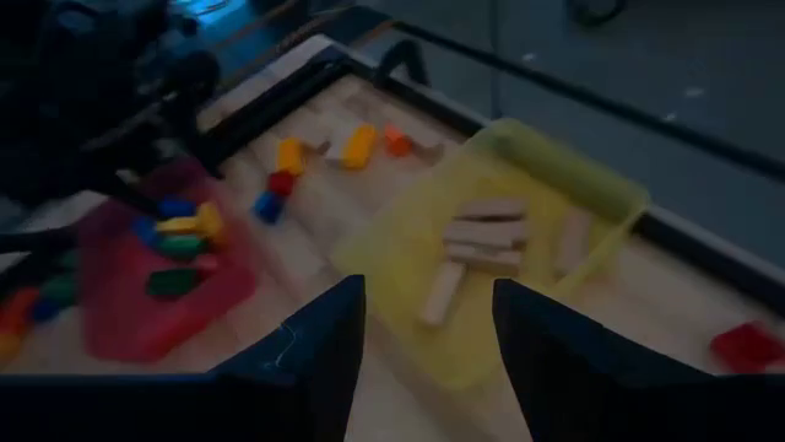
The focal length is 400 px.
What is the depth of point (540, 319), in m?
0.078
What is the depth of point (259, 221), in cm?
55.5
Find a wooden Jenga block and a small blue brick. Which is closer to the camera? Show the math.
Wooden Jenga block: at (450, 271), depth: about 41.8 cm
Small blue brick: at (268, 206), depth: about 52.8 cm
Depths: 41.8 < 52.8
Closer: wooden Jenga block
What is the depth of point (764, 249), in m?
1.175
